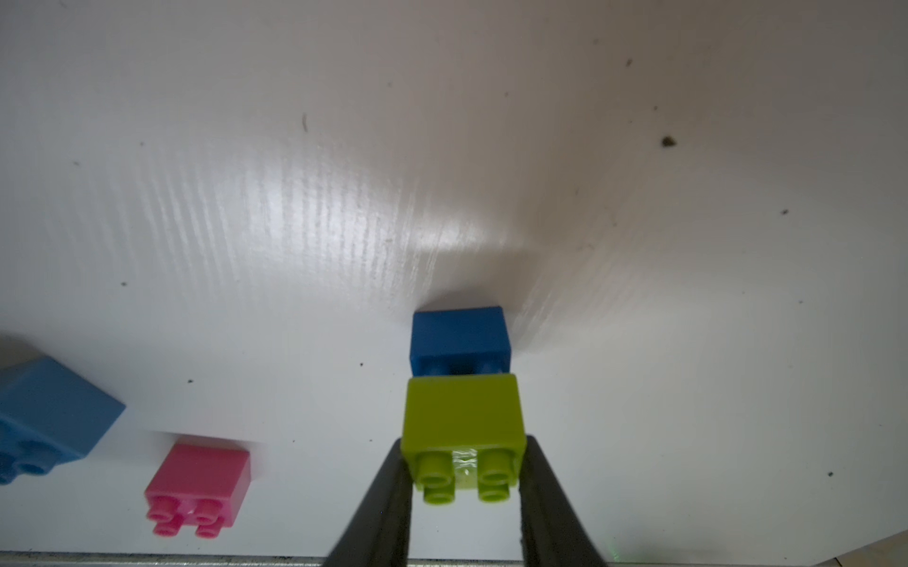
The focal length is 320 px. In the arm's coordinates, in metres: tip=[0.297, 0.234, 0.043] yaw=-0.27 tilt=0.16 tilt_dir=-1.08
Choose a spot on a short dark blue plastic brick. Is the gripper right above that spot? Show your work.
Short dark blue plastic brick: at (460, 338)
Where the gripper would land: (460, 460)
Gap right in the image ≈ 0.002 m
Gap up in the image ≈ 0.022 m
Image right, in the arm's axes = (cos(yaw), sin(yaw)) = (cos(-0.27), sin(-0.27)) = (0.964, -0.267)
Image up, in the arm's axes = (-sin(yaw), cos(yaw)) = (0.267, 0.964)
Move = gap right · image right + gap up · image up = 0.002 · (0.964, -0.267) + 0.022 · (0.267, 0.964) = (0.008, 0.021) m
Goal = tip + move = (0.297, 0.234) + (0.008, 0.021) = (0.305, 0.255) m
Length of the move = √(0.008² + 0.021²) = 0.022 m
Lined up (within 0.02 m)? 0.022 ≥ 0.02, so no
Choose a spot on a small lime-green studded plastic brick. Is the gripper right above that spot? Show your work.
Small lime-green studded plastic brick: at (461, 417)
Where the gripper would land: (460, 460)
Gap right in the image ≈ 0.000 m
Gap up in the image ≈ 0.020 m
Image right, in the arm's axes = (cos(yaw), sin(yaw)) = (cos(-0.27), sin(-0.27)) = (0.964, -0.267)
Image up, in the arm's axes = (-sin(yaw), cos(yaw)) = (0.267, 0.964)
Move = gap right · image right + gap up · image up = 0.000 · (0.964, -0.267) + 0.020 · (0.267, 0.964) = (0.005, 0.019) m
Goal = tip + move = (0.297, 0.234) + (0.005, 0.019) = (0.302, 0.253) m
Length of the move = √(0.005² + 0.019²) = 0.01965 m
Lined up (within 0.02 m)? 0.01965 < 0.02, so yes
